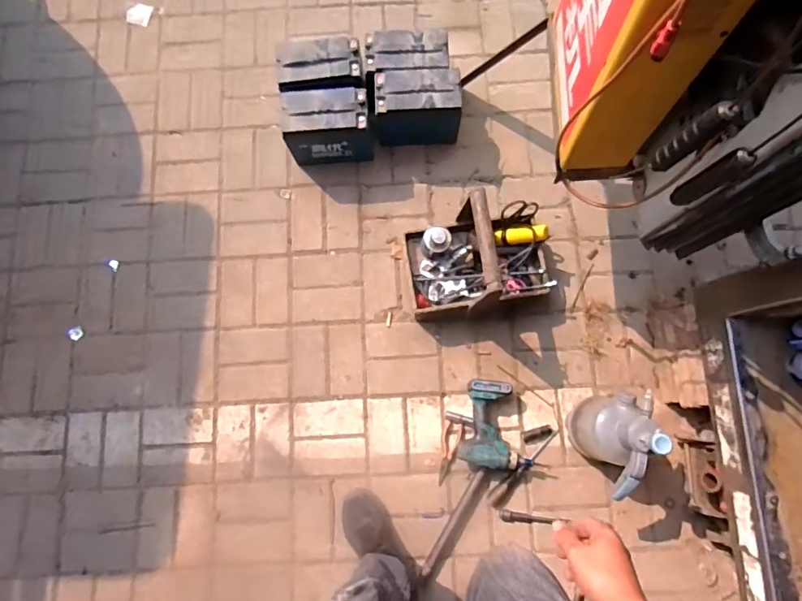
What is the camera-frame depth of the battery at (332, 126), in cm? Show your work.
Edge pixels: (280, 127), (371, 127)
Actual size across the view ≈ 24.4 cm
Size in pixels = 371 - 280 = 91 px
Focal length ≈ 470 px
Distance = focal length × actual size / size in pixels = 470 × 24.4 / 91 = 126.0 cm
